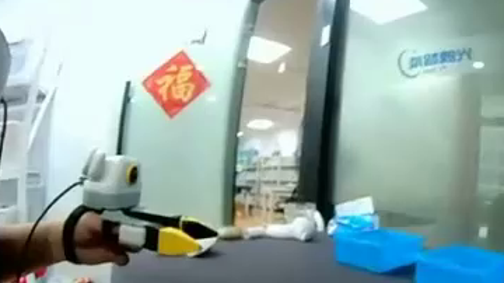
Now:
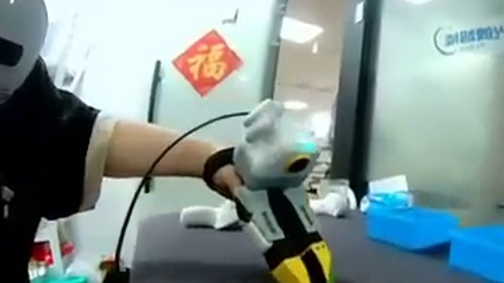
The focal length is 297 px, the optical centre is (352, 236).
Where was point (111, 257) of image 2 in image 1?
[83, 279]
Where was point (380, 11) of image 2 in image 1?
[346, 33]
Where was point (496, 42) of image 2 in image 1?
[458, 64]
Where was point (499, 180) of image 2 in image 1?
[464, 195]
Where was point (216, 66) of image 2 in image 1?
[184, 87]
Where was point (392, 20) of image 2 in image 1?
[358, 42]
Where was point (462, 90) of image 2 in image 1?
[426, 110]
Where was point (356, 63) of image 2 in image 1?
[322, 85]
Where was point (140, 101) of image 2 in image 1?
[110, 121]
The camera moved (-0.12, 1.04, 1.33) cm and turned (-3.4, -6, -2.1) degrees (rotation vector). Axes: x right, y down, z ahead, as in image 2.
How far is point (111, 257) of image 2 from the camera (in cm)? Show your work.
Match in image 1: (83, 279)
Lens distortion: too large to triangulate
Depth ≈ 138.0 cm
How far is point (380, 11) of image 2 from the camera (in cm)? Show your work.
Match in image 1: (346, 33)
Lens distortion: too large to triangulate
Depth ≈ 85.5 cm
